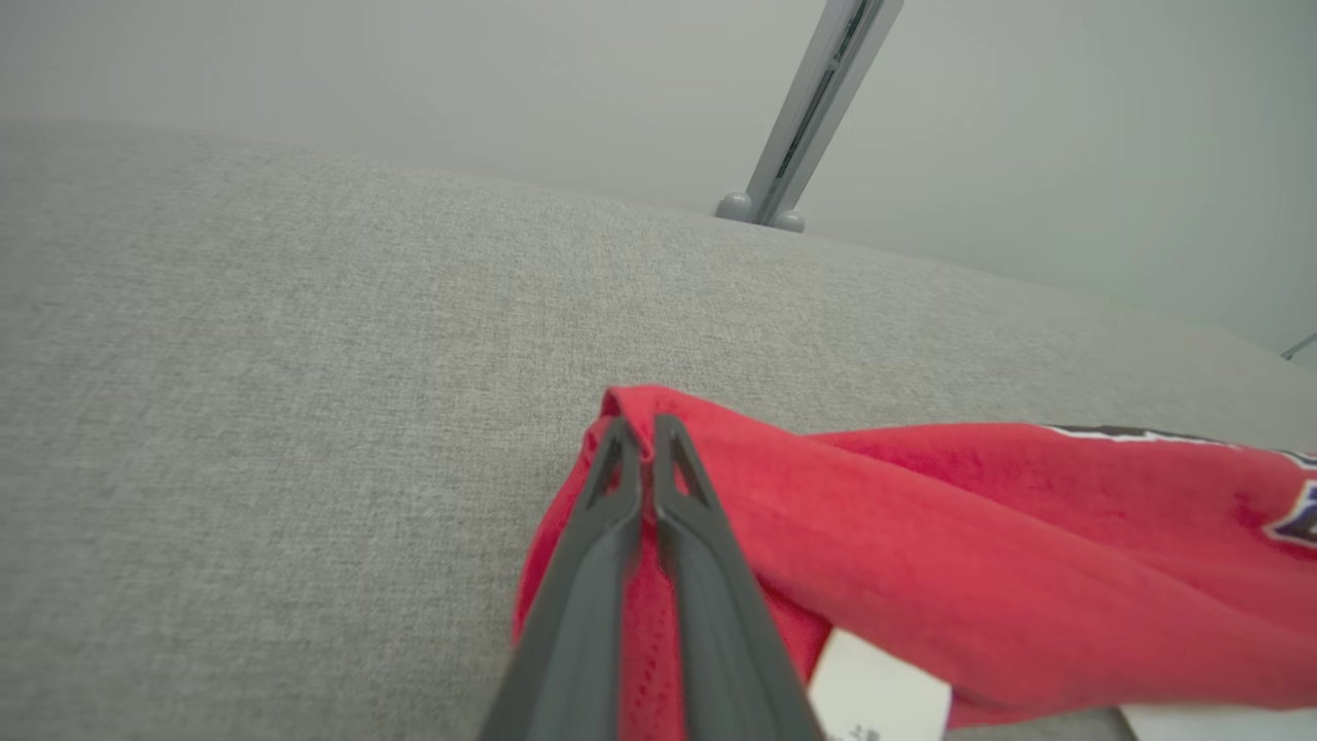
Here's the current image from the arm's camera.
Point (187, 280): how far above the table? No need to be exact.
0 cm
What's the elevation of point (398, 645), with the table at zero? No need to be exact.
0 cm
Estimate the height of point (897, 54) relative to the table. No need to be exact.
7 cm
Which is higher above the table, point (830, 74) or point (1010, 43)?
Point (1010, 43)
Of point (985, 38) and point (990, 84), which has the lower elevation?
Point (990, 84)
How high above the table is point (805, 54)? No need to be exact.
4 cm
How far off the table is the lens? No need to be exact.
12 cm
